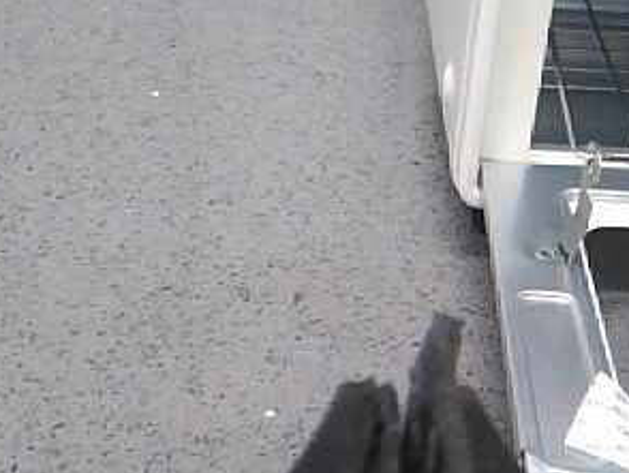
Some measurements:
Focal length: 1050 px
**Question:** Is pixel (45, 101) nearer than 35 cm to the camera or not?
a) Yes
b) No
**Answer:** b

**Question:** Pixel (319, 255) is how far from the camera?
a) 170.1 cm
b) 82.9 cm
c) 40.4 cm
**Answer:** c

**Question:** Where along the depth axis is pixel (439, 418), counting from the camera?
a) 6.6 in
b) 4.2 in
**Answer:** b

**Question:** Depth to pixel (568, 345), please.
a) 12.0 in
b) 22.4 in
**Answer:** a

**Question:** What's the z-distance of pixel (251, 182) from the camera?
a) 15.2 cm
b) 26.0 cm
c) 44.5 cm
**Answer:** c

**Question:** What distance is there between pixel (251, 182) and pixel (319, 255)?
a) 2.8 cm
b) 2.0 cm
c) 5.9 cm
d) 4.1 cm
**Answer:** c

